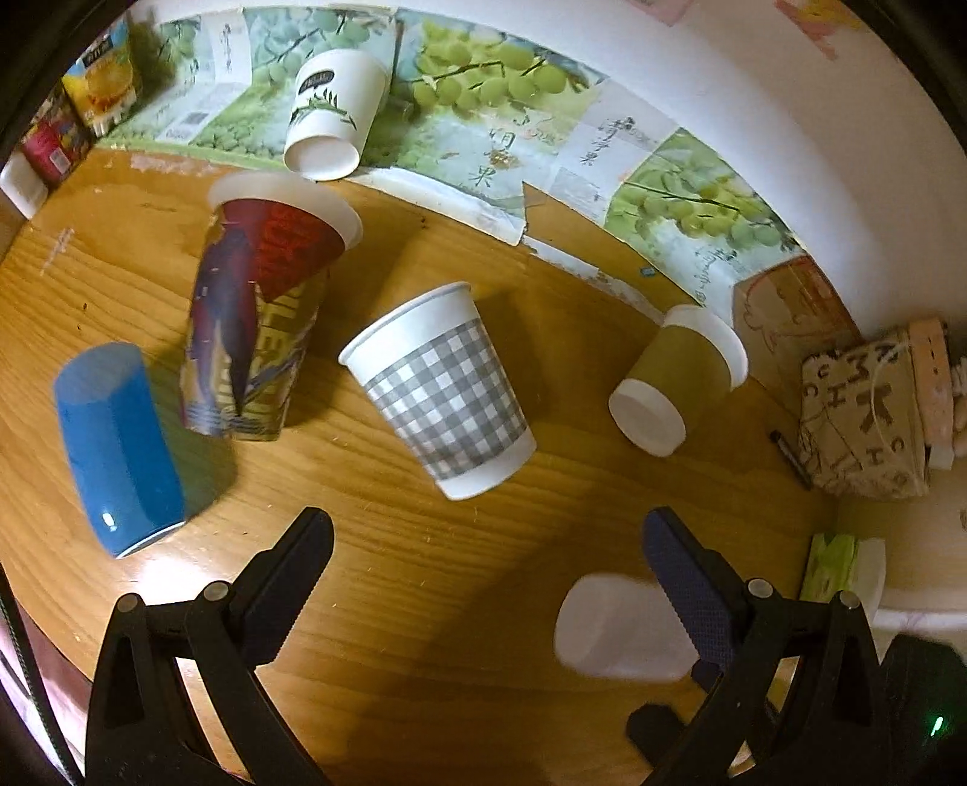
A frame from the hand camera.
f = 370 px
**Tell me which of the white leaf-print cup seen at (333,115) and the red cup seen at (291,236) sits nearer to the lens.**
the red cup

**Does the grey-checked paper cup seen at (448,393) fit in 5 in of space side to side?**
yes

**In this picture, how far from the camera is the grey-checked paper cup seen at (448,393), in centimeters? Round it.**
15 cm

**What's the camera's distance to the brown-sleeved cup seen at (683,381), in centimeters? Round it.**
19 cm

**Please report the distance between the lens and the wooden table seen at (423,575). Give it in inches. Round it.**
7 in

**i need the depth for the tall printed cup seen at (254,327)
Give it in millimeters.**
127 mm

